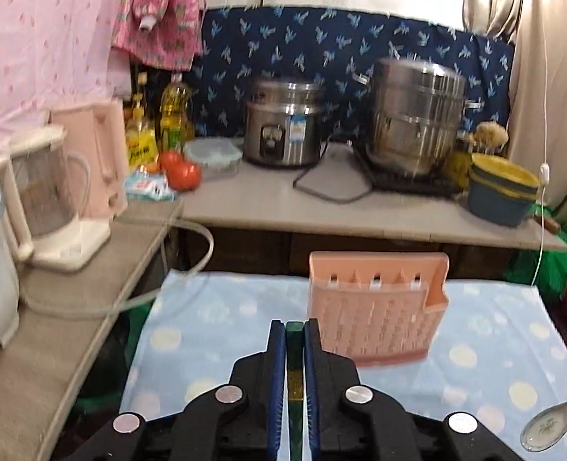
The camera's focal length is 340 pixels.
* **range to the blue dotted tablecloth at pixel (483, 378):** 0.392 m
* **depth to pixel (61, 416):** 0.265 m
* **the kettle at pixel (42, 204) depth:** 0.449 m
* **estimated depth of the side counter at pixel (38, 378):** 0.292 m
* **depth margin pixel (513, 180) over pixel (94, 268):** 0.210 m
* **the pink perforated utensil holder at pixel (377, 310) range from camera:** 0.379 m
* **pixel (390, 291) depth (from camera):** 0.360 m
